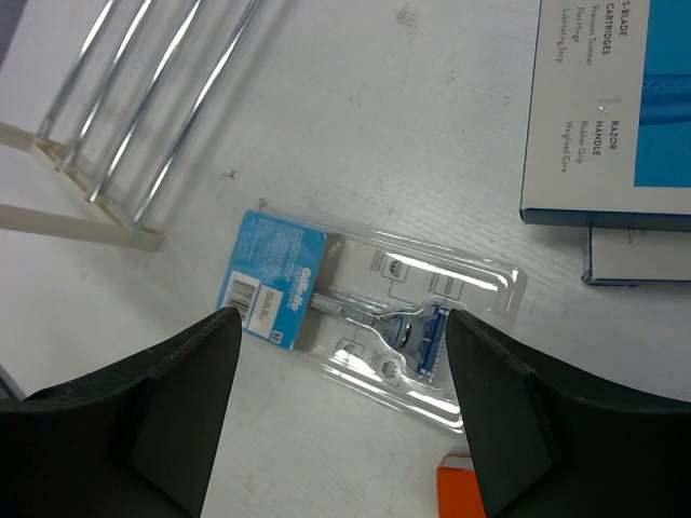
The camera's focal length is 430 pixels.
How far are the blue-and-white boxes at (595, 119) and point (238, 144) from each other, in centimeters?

25.3 cm

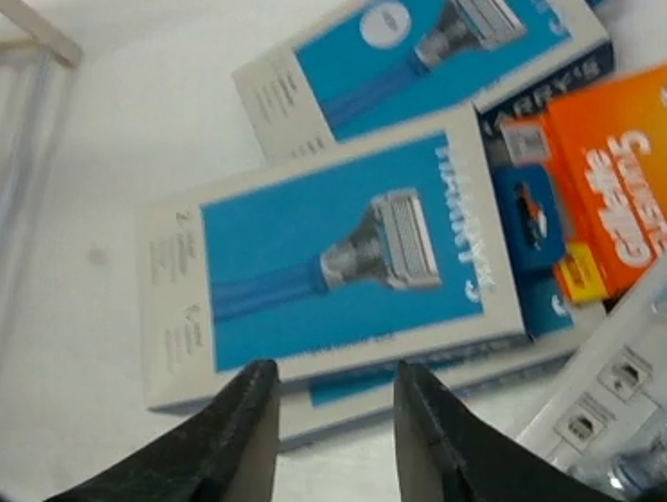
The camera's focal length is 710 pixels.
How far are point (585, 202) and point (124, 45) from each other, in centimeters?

36.6 cm

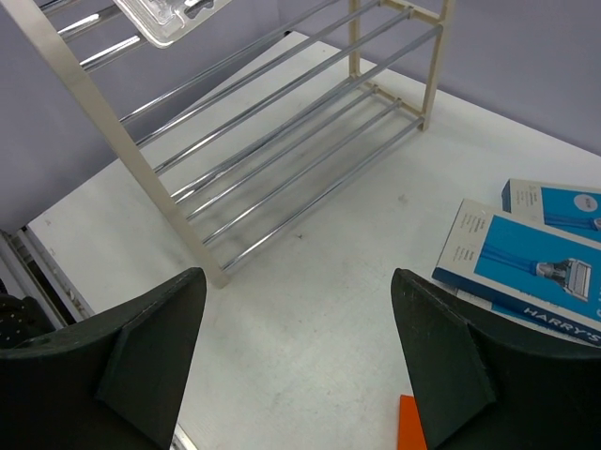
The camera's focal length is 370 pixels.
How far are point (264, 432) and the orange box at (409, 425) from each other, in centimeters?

16.6 cm

